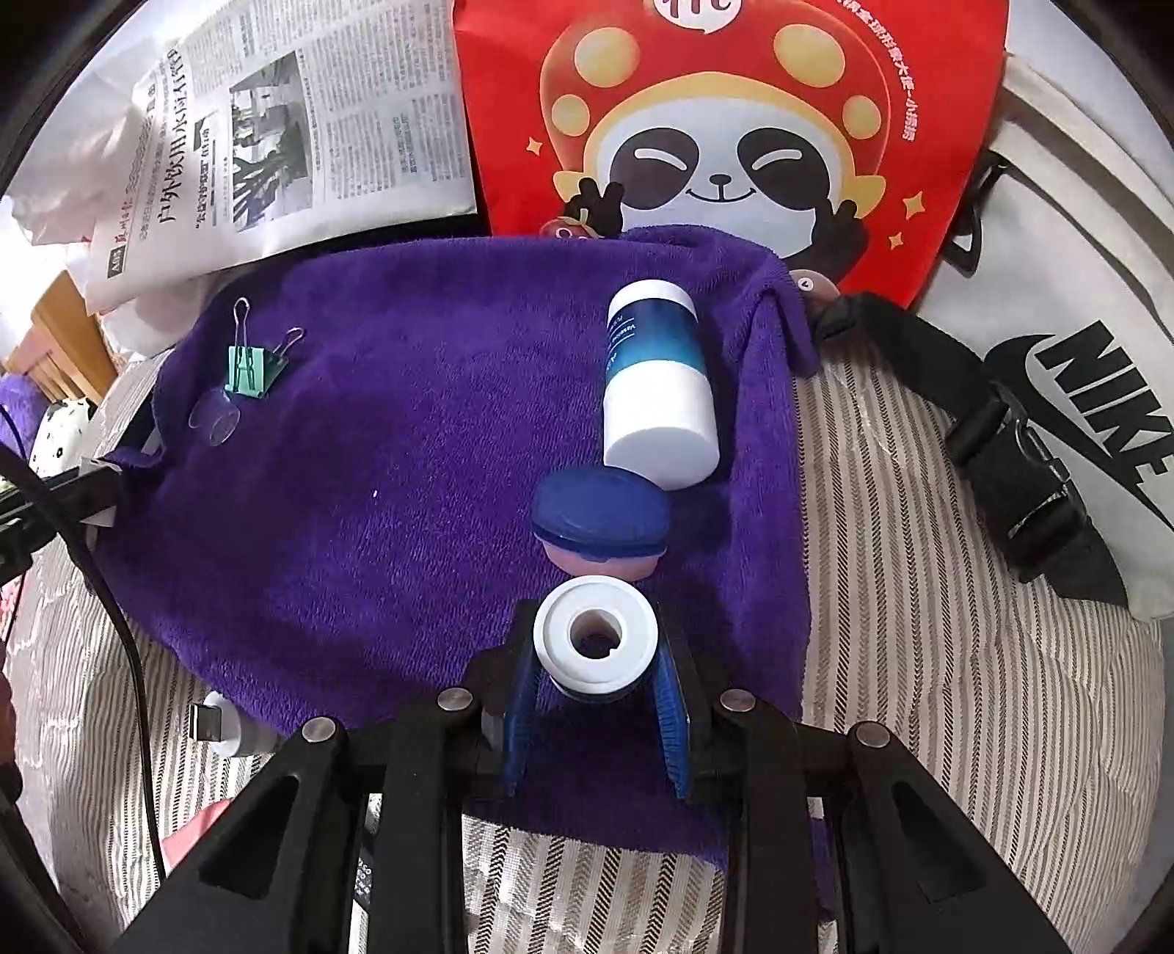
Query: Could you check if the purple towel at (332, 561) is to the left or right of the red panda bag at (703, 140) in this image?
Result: Left.
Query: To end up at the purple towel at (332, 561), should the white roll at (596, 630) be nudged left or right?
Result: Left.
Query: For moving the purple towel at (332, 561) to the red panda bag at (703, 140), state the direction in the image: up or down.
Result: Up.
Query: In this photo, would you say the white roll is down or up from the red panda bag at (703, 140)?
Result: Down.
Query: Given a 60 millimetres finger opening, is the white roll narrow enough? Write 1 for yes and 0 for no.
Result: 1
